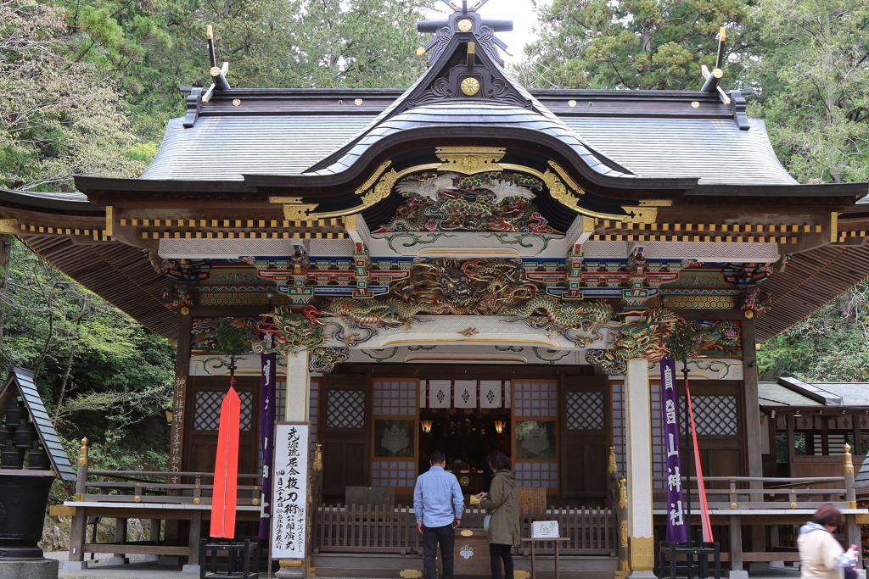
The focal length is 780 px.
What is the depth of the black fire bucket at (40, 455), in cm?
762.5
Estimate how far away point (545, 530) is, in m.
7.758
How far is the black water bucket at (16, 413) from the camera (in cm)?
758.6
